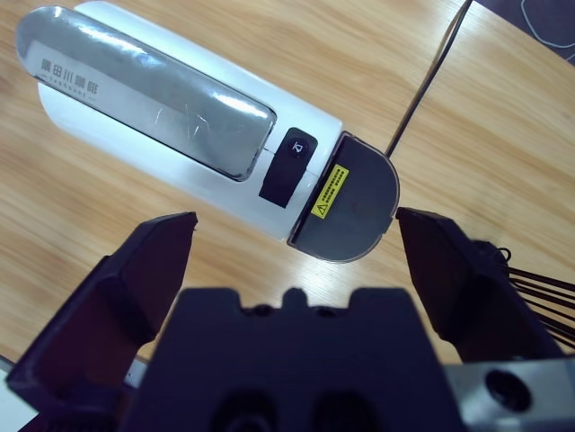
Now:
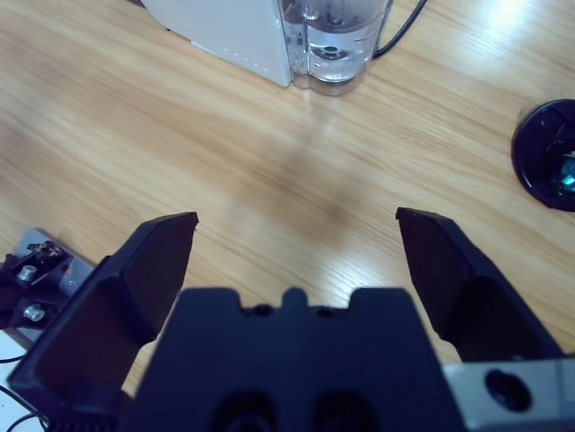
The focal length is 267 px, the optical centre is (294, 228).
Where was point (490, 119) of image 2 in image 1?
hidden
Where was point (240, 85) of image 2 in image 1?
[248, 225]
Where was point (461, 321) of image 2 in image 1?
on the gripper
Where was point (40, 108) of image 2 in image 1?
[75, 237]
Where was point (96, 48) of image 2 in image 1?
[121, 187]
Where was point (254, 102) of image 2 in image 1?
[259, 238]
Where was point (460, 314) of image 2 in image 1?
on the gripper
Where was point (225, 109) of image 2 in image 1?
[237, 243]
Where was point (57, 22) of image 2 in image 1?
[75, 157]
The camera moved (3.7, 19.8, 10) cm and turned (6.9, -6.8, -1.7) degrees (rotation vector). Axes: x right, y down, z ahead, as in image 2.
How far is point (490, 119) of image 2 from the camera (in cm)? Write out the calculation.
In image 1: hidden, so can't triangulate
Estimated depth ≈ 26.4 cm
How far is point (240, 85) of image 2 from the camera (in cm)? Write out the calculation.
In image 1: (248, 225)
Lens distortion: small
Without the rotation = (248, 225) rotated by (-6.9, 6.8, 1.7) degrees = (280, 256)
Parallax in y = 256 - 85 = 171 px
Pixels from centre = 256 - 228 = 28 px
Depth = (focal length * move down - pixels from centre * move ahead) / parallax = (267 * 19.8 - 28 * 10) / 171 = (5286.6 - 280) / 171 = 5006.6 / 171 = 29.3 cm
